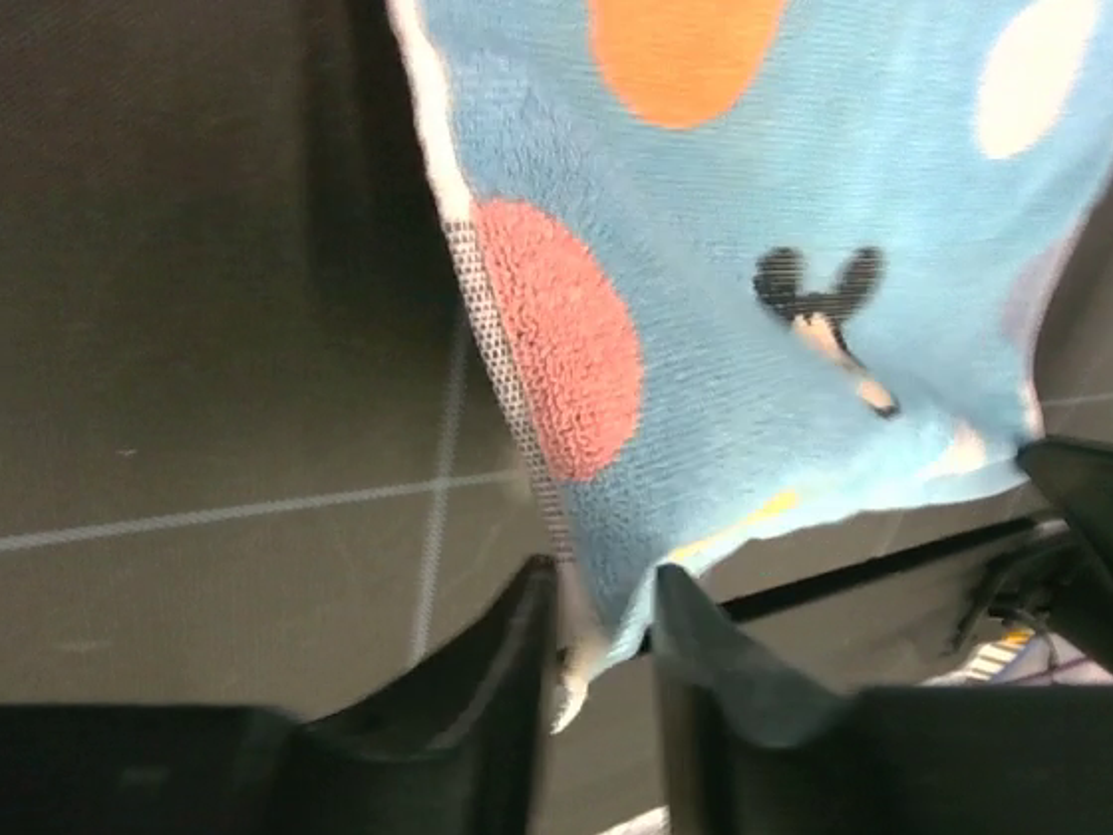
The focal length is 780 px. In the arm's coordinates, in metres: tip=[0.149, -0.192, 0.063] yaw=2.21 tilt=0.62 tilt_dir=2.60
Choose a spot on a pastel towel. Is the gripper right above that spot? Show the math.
Pastel towel: at (760, 233)
Where the gripper would land: (604, 577)
Offset right in the picture ≈ 0.076 m
Offset up in the picture ≈ 0.037 m
Picture right, in the arm's axes = (cos(yaw), sin(yaw)) = (cos(2.21), sin(2.21)) = (-0.597, 0.803)
Picture up, in the arm's axes = (-sin(yaw), cos(yaw)) = (-0.803, -0.597)
Move = offset right * picture right + offset up * picture up = 0.076 * (-0.597, 0.803) + 0.037 * (-0.803, -0.597) = (-0.075, 0.039) m
Target = tip + move = (0.149, -0.192) + (-0.075, 0.039) = (0.074, -0.153) m
Length of the move = sqrt((-0.075)^2 + 0.039^2) = 0.085 m
Lined up (within 0.02 m)? 0.085 >= 0.02, so no
